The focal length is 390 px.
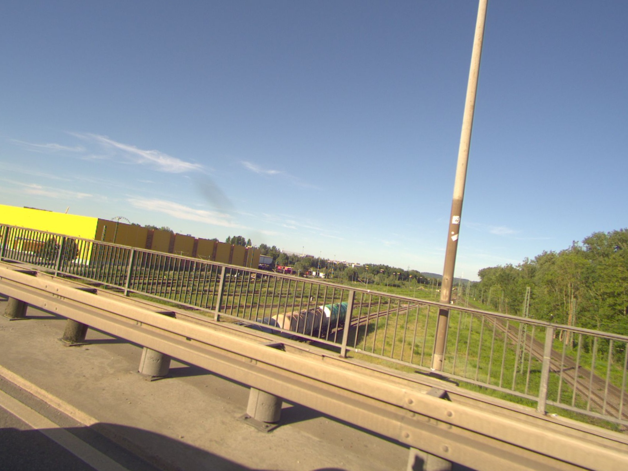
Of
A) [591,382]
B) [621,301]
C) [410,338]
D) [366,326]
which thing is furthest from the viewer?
[621,301]

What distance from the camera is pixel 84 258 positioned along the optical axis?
28.7ft

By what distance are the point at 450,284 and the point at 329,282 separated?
67.4 inches

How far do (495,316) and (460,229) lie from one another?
1.26 m

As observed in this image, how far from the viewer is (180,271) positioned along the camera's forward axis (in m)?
7.40

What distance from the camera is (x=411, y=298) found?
17.3 feet

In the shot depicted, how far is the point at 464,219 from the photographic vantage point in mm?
5414

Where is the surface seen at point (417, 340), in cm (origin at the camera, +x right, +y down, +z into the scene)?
(1719, 1681, 6427)

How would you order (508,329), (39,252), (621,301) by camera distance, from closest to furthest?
(508,329) → (39,252) → (621,301)

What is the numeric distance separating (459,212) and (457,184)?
0.39m

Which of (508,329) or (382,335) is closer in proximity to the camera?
(508,329)

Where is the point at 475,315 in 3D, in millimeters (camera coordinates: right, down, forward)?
(2011, 967, 4886)

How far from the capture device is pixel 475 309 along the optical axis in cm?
485

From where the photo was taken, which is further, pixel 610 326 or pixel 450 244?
pixel 610 326

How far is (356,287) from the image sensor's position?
566cm

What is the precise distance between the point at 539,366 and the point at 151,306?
6054 cm

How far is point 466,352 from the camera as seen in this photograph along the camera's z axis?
59.9m

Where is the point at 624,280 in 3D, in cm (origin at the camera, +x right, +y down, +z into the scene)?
(6241, 876, 7970)

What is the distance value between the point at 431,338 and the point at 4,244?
219 ft

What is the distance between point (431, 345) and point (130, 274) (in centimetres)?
5859

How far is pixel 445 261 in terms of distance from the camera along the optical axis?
5366mm

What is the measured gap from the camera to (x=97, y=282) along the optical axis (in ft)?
27.5

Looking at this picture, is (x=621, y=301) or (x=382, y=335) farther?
(x=621, y=301)
